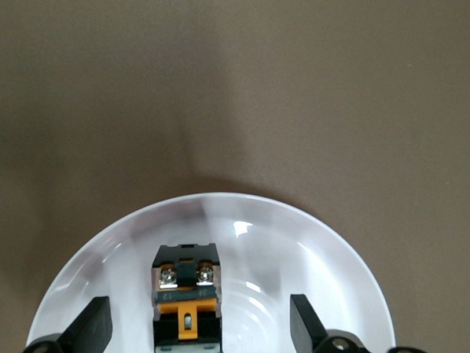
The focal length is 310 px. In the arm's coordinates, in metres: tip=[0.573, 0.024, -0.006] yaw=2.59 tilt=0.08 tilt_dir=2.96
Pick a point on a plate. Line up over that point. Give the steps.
Plate: pixel (278, 251)
Spot straight below the gripper: (200, 300)
Gap right in the image: about 0.041 m
Gap up in the image: about 0.027 m
Image right, in the arm's axes = (cos(yaw), sin(yaw)) = (cos(2.59), sin(2.59)) = (-0.852, 0.524)
Image up, in the arm's axes = (-sin(yaw), cos(yaw)) = (-0.524, -0.852)
Move = gap right * image right + gap up * image up = 0.041 * (-0.852, 0.524) + 0.027 * (-0.524, -0.852) = (-0.049, -0.002) m
New position = tip + move = (0.573, 0.024) + (-0.049, -0.002) = (0.524, 0.022) m
Distance to move = sqrt((-0.049)^2 + (-0.002)^2) = 0.049 m
Lined up to begin with (within 0.02 m)? 0.049 >= 0.02, so no
